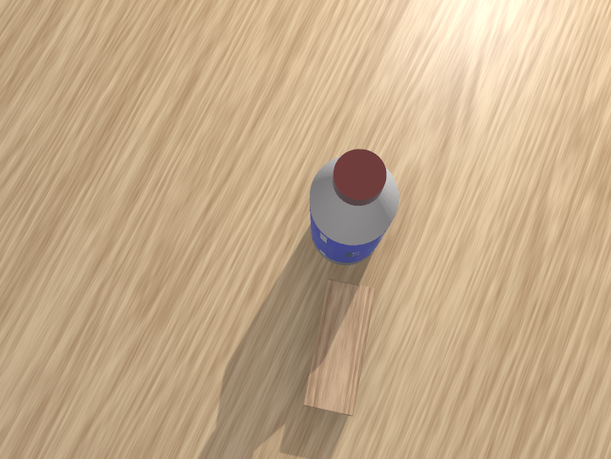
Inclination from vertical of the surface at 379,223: 27 degrees
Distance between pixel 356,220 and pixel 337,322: 4.3 inches
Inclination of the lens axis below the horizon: 78 degrees
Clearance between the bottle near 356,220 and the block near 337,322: 0.7 inches
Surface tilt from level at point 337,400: 0 degrees
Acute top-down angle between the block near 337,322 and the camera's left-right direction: 78 degrees
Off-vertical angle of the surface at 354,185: 90 degrees
